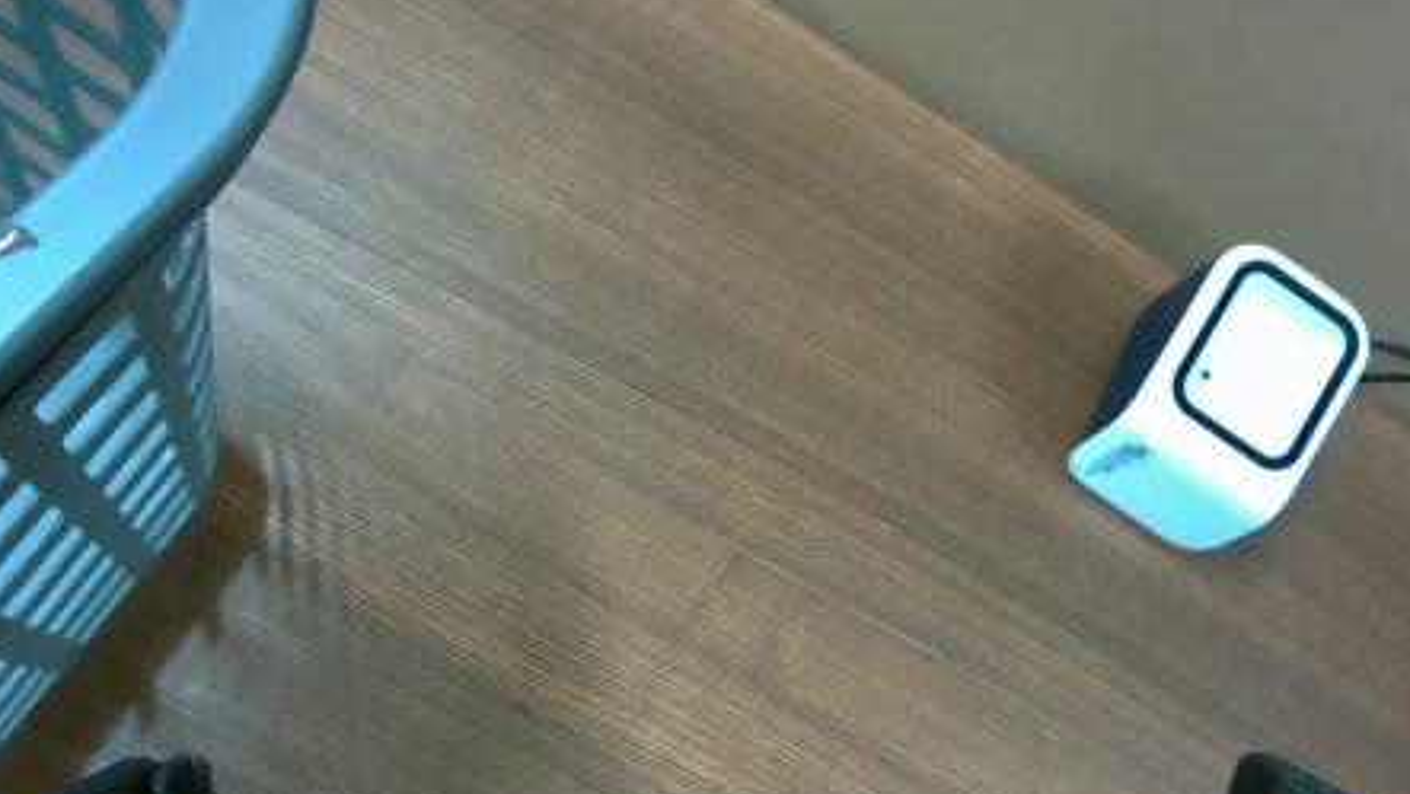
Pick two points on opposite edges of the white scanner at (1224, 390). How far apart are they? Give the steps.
True span ≈ 13.8 cm
Edges: (1144, 524), (1297, 270)
Span in the image = √((1297 - 1144)² + (524 - 270)²) = 297 px
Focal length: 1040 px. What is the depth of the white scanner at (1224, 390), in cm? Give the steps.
Distance = focal length × true span / span in the image = 1040 × 13.8 / 297 = 48.3 cm
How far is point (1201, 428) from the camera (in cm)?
47.2
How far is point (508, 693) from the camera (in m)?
0.41
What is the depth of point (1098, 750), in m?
0.48
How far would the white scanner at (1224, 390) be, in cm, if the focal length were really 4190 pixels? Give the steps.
Distance = focal length × true span / span in the image = 4190 × 13.8 / 297 = 194.7 cm
